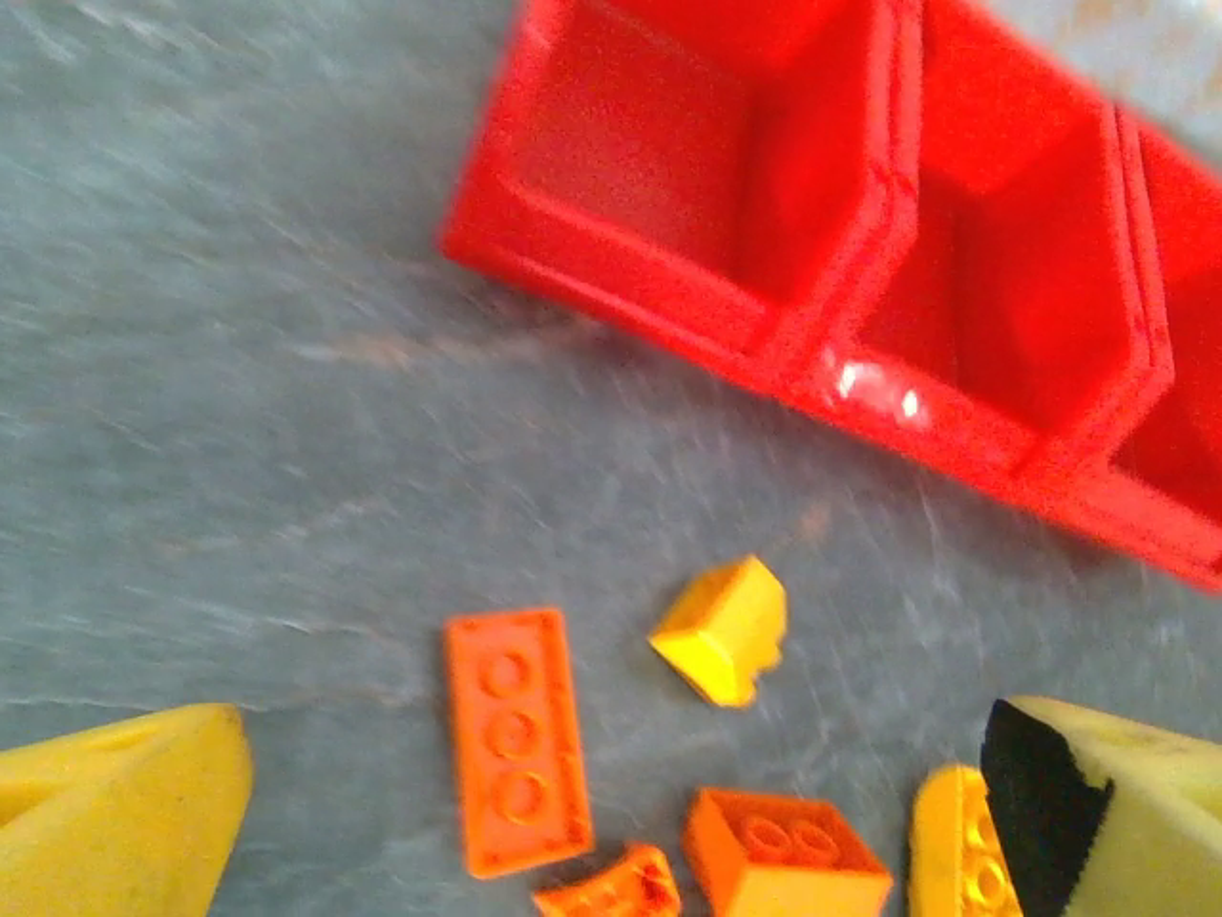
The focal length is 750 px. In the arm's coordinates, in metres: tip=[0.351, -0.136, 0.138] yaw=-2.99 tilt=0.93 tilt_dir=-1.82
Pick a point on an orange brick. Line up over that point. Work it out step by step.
Orange brick: at (783, 851)
Going straight down, the gripper lands at: (399, 751)
Error right in the image ≈ 0.099 m
Error up in the image ≈ -0.025 m
Image right, in the arm's axes = (cos(yaw), sin(yaw)) = (cos(-2.99), sin(-2.99)) = (-0.989, -0.151)
Image up, in the arm's axes = (-sin(yaw), cos(yaw)) = (0.151, -0.989)
Move = error right * image right + error up * image up = 0.099 * (-0.989, -0.151) + (-0.025) * (0.151, -0.989) = (-0.102, 0.010) m
Target = tip + move = (0.351, -0.136) + (-0.102, 0.010) = (0.249, -0.126) m
Length of the move = sqrt((-0.102)^2 + 0.010^2) = 0.102 m
Lined up before moving (within 0.02 m)? 0.102 >= 0.02, so no
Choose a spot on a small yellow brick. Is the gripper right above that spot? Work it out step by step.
Small yellow brick: at (722, 631)
Going straight down, the gripper lands at: (399, 751)
Error right in the image ≈ 0.082 m
Error up in the image ≈ 0.032 m
Image right, in the arm's axes = (cos(yaw), sin(yaw)) = (cos(-2.99), sin(-2.99)) = (-0.989, -0.151)
Image up, in the arm's axes = (-sin(yaw), cos(yaw)) = (0.151, -0.989)
Move = error right * image right + error up * image up = 0.082 * (-0.989, -0.151) + 0.032 * (0.151, -0.989) = (-0.076, -0.044) m
Target = tip + move = (0.351, -0.136) + (-0.076, -0.044) = (0.275, -0.180) m
Length of the move = sqrt((-0.076)^2 + (-0.044)^2) = 0.088 m
Lined up (within 0.02 m)? 0.088 >= 0.02, so no
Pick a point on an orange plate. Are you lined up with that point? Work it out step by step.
Orange plate: at (516, 736)
Going straight down, the gripper lands at: (399, 751)
Error right in the image ≈ 0.028 m
Error up in the image ≈ 0.004 m
Image right, in the arm's axes = (cos(yaw), sin(yaw)) = (cos(-2.99), sin(-2.99)) = (-0.989, -0.151)
Image up, in the arm's axes = (-sin(yaw), cos(yaw)) = (0.151, -0.989)
Move = error right * image right + error up * image up = 0.028 * (-0.989, -0.151) + 0.004 * (0.151, -0.989) = (-0.027, -0.008) m
Target = tip + move = (0.351, -0.136) + (-0.027, -0.008) = (0.324, -0.144) m
Length of the move = sqrt((-0.027)^2 + (-0.008)^2) = 0.028 m
Lined up (within 0.02 m)? 0.028 >= 0.02, so no
